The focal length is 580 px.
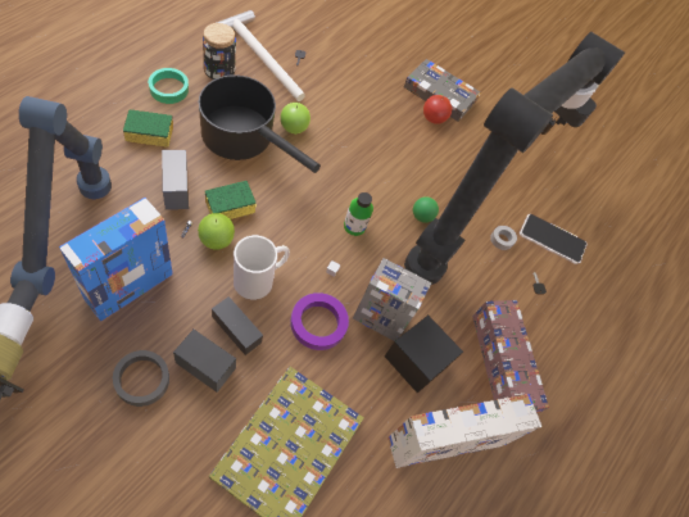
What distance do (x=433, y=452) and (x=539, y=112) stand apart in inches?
21.72

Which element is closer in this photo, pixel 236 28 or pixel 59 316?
pixel 59 316

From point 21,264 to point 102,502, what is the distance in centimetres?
43.0

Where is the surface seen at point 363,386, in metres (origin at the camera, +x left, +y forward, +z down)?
(-0.036, 1.112, 0.246)

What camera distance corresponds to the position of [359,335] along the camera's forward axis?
3.817 ft

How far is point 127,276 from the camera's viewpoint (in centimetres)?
102.8

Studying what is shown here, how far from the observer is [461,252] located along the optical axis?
131.0 centimetres

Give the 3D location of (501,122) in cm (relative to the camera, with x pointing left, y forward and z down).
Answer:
(-22.5, 87.4, -19.6)

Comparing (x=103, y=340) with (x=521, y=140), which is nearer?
(x=521, y=140)

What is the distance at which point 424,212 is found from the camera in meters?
1.288

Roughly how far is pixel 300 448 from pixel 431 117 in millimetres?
856

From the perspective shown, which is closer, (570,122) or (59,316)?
(59,316)

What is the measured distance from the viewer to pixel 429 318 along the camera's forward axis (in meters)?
1.120

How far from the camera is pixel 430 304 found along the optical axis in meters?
1.229

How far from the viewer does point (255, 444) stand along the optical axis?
1002 millimetres

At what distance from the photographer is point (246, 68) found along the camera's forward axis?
1472mm

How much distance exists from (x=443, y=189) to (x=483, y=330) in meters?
0.369
